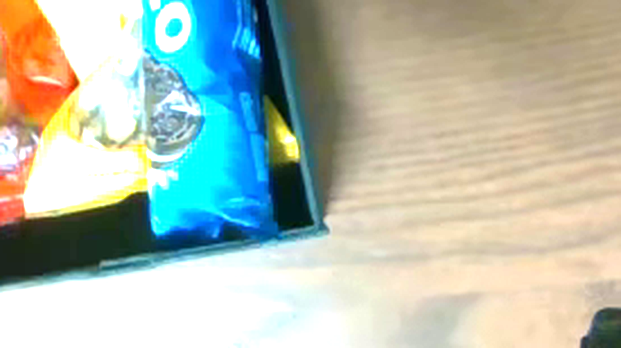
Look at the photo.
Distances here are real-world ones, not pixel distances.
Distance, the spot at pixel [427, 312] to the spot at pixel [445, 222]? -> 3.9 centimetres
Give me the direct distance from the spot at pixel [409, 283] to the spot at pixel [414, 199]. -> 3.6 centimetres
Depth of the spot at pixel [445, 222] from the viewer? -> 33.0 centimetres
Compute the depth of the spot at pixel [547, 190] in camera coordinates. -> 33.1 centimetres
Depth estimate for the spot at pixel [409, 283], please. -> 32.9 centimetres
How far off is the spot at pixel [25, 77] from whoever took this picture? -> 30.3 centimetres
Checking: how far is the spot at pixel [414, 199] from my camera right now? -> 33.0 centimetres
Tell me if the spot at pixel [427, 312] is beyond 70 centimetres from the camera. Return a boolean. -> False
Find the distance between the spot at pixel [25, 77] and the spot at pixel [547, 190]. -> 23.0 centimetres
